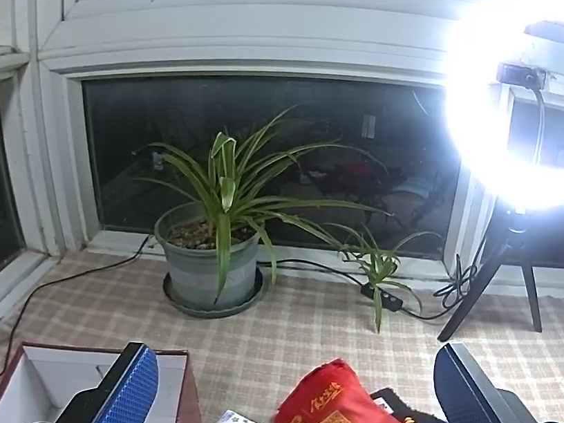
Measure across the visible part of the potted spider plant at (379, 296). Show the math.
True size ≈ 11.6 cm
Edges: (377, 331), (383, 248)
Apparent size = √((383 - 377)² + (331 - 248)²) = 83 px
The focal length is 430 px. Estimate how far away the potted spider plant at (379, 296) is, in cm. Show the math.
Distance = focal length × true size / apparent size = 430 × 11.6 / 83 = 60.1 cm
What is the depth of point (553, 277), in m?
0.676
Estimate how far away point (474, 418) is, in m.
0.087
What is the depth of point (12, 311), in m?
0.554
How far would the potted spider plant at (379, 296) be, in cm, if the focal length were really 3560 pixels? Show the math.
Distance = focal length × true size / apparent size = 3560 × 11.6 / 83 = 497.5 cm
